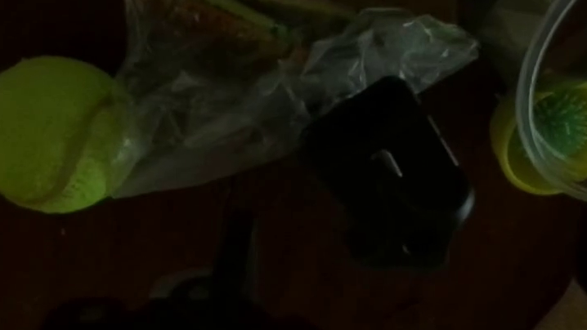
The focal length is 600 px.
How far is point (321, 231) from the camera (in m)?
0.333
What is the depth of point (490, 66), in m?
0.294
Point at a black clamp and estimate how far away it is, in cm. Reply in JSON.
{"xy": [390, 171], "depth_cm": 20.4}
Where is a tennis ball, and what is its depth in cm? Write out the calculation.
Location: (51, 134)
Edges: (51, 56), (51, 213)
Size in pixels = 213 − 56 = 157 px
Physical size ≈ 6.1 cm
Distance = focal length × physical size ÷ size in pixels = 600 × 6.1 ÷ 157 = 23.3 cm
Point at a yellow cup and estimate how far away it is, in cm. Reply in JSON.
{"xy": [508, 163], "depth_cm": 28.3}
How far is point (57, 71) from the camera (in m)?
0.226
